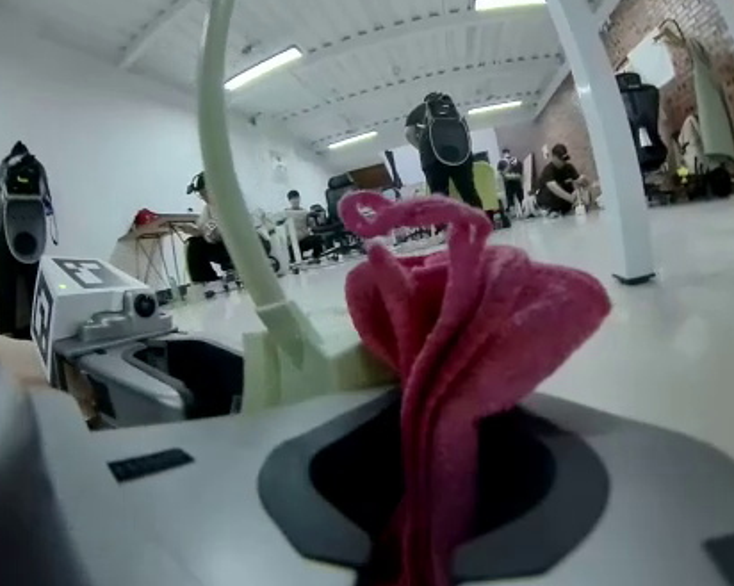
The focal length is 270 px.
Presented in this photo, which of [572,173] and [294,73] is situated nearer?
[572,173]

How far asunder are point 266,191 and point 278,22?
9.283 ft

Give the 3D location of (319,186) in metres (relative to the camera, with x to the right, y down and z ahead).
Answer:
(-1.214, -2.526, 6.269)

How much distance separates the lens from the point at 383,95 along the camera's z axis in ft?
14.254

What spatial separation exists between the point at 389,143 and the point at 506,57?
124.28 inches

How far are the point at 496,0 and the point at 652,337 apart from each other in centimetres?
347.1

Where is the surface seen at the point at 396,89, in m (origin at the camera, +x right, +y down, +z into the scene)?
(0.375, -3.764, 4.159)

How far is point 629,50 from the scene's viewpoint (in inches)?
50.59

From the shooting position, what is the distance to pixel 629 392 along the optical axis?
0.446ft

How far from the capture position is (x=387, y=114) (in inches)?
203.64

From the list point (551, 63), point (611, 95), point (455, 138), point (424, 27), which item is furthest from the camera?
point (551, 63)

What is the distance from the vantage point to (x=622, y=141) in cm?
23.4

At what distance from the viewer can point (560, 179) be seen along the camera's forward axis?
98.14 inches

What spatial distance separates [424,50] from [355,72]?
1177mm

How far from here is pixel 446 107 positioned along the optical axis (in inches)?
75.02

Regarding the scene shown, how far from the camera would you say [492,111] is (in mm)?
4491

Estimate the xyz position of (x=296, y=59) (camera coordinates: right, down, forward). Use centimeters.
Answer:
(-120.8, -323.1, 306.2)

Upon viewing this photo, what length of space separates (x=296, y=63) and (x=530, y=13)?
3.355m

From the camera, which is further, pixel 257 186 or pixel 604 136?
pixel 257 186

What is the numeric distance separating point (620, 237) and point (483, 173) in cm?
229.0

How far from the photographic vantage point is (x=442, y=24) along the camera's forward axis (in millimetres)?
2290

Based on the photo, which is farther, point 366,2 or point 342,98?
point 342,98

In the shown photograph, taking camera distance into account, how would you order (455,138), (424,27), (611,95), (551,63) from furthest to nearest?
(551,63)
(424,27)
(455,138)
(611,95)
